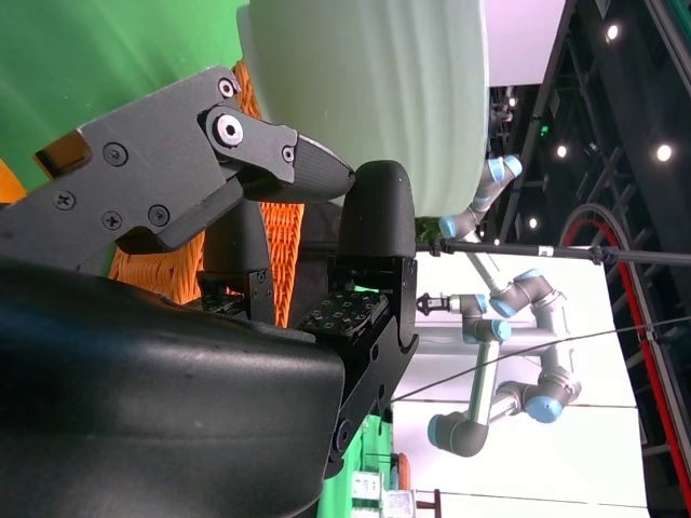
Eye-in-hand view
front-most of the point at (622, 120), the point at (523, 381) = The point at (523, 381).
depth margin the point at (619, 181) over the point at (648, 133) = 0.6 m.
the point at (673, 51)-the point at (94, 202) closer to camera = The point at (94, 202).
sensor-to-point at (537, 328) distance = 1.8 m.
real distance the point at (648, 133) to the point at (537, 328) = 3.3 m.
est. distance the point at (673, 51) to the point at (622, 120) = 1.1 m.
